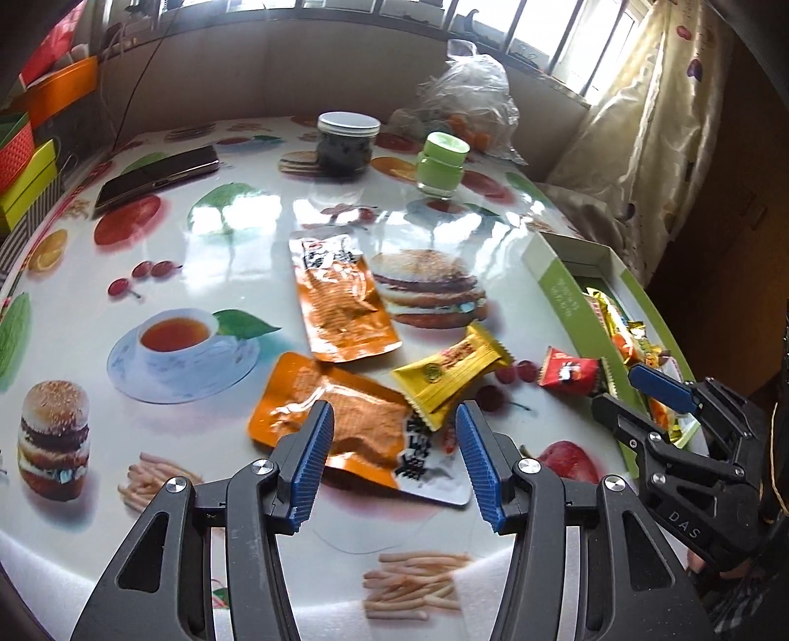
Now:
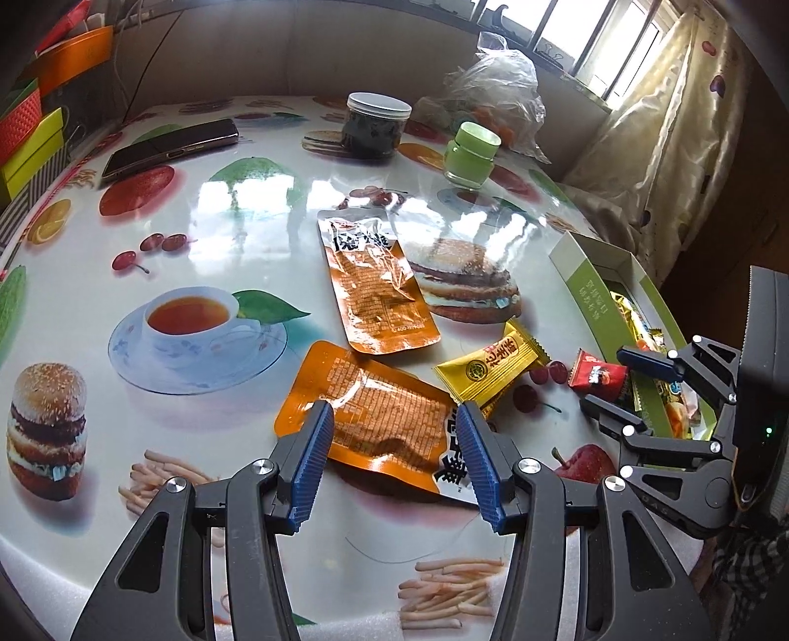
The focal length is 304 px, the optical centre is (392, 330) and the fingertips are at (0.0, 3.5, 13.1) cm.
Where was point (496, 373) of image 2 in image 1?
[451, 374]
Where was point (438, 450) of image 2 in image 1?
[396, 448]
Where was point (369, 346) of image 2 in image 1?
[331, 355]
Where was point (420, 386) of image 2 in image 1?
[379, 390]
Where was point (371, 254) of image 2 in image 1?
[337, 269]
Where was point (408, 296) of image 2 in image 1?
[370, 306]
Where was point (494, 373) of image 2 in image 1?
[450, 374]
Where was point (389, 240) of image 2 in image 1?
[355, 255]
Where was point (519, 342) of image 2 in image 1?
[477, 344]
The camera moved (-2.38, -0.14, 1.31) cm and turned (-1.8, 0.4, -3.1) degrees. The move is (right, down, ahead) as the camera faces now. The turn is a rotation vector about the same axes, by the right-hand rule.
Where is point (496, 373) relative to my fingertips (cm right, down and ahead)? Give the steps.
Match in image 1: (451, 374)
Lens distortion: small
With the camera's turn undone = (451, 374) rotated by (1.8, -0.4, 3.1) degrees = (446, 367)
Shift in x = 446 - 496 = -50 px
Pixels from centre = 446 - 392 = 54 px
Depth = (focal length · move right - pixels from centre · move ahead) / shift = (304 · (-2.38) - 54 · 1.31) / (-50) = (-723.52 - 70.74) / (-50) = -794.26 / (-50) = 15.9 cm
Right of the camera ≈ 5.7 cm
Down from the camera ≈ 2.3 cm
From the fingertips = (right, down, depth) - fingertips = (5.7, 2.3, 15.9) - (0.0, 3.5, 13.1) = (5.7, -1.2, 2.8) cm
Between the fingers? no
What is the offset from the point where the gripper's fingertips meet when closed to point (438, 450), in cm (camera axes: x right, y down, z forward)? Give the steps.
Match in image 1: (396, 448)
Lens distortion: small
With the camera's turn undone = (396, 448) rotated by (1.8, -0.4, 3.1) degrees = (388, 437)
Shift in x = 388 - 438 = -50 px
Pixels from centre = 388 - 392 = -4 px
Depth = (focal length · move right - pixels from centre · move ahead) / shift = (304 · (-2.38) - (-4) · 1.31) / (-50) = (-723.52 - (-5.24)) / (-50) = -718.28 / (-50) = 14.4 cm
Right of the camera ≈ 2.4 cm
Down from the camera ≈ 6.0 cm
From the fingertips = (right, down, depth) - fingertips = (2.4, 6.0, 14.4) - (0.0, 3.5, 13.1) = (2.4, 2.5, 1.3) cm
Between the fingers? no
